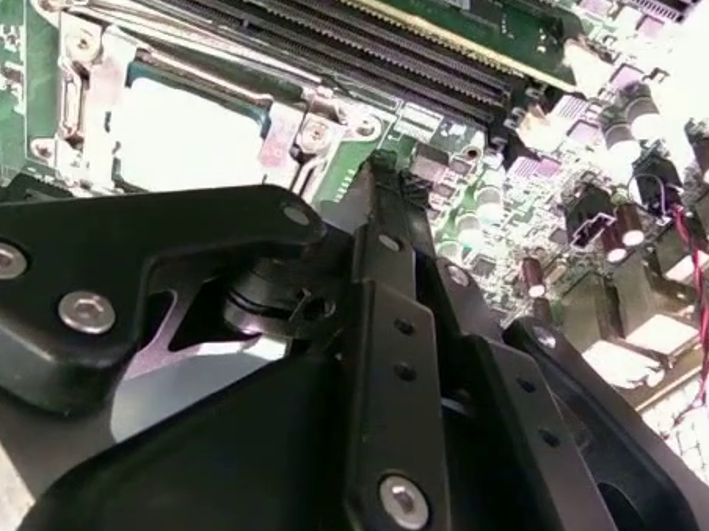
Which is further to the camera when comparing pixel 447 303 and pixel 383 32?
pixel 383 32

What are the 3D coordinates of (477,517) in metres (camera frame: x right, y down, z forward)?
(0.015, 0.030, 0.076)

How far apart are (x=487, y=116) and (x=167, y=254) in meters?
0.108

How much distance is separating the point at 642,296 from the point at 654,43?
7.6cm

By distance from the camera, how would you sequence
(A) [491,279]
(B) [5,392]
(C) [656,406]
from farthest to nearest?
(A) [491,279]
(C) [656,406]
(B) [5,392]

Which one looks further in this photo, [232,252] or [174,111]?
[174,111]

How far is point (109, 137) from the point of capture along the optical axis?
18.7 cm

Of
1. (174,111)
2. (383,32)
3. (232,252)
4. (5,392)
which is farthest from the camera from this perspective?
(174,111)

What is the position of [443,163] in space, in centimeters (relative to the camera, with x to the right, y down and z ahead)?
(2.5, -3.0, 18.0)

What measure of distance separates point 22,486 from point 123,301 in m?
0.023

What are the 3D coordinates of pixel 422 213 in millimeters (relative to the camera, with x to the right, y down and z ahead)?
(16, -13, 151)

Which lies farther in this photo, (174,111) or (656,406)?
(656,406)

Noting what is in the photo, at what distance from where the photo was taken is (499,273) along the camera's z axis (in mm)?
218

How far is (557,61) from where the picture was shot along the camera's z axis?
0.440 ft

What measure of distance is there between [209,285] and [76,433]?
0.041 m

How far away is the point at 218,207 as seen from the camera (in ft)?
0.335

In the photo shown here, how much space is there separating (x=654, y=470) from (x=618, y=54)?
0.345 feet

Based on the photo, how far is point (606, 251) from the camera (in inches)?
7.51

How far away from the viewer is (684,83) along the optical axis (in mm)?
159

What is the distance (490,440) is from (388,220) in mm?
61

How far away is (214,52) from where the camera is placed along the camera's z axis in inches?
6.52

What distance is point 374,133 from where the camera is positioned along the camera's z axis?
0.180m

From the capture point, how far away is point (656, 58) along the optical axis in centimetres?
15.5
